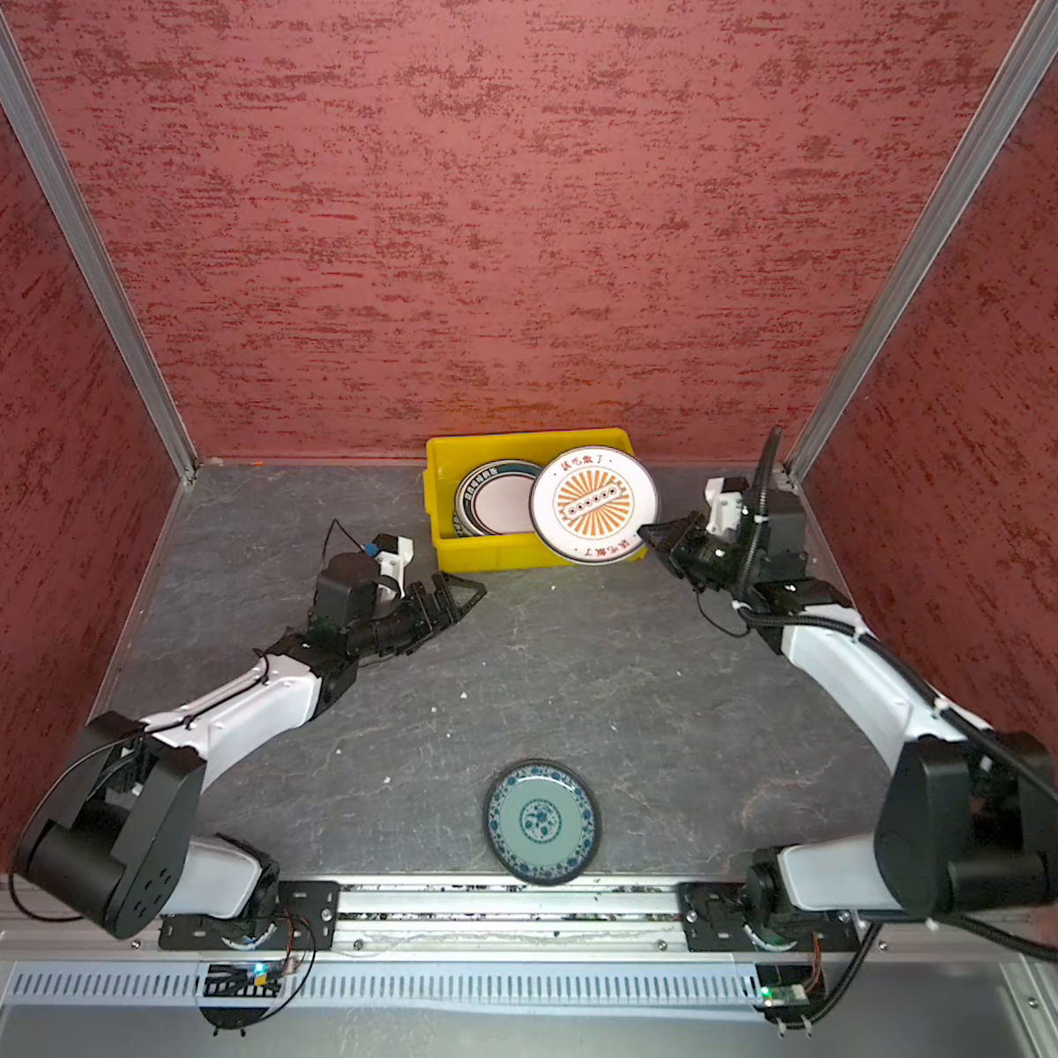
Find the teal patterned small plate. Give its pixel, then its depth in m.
(543, 816), 0.828 m
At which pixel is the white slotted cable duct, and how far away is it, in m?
(733, 982), 0.718 m
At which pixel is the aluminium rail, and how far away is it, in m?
(617, 915), 0.769 m
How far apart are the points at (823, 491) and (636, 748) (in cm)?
66.6
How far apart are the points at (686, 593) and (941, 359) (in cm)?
49.9
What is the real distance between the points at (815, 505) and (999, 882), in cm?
93.2
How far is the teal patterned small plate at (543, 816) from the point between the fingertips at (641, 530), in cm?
39.9
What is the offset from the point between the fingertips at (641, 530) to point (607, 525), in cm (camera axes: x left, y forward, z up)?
4.1, 2.0, 0.7
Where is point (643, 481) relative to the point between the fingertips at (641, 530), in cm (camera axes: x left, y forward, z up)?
-1.1, 3.2, 6.9
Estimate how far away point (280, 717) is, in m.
0.59
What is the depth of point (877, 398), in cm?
106.1
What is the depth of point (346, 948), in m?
0.74
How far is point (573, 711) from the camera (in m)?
0.93
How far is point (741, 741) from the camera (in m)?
0.90
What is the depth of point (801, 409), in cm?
119.7
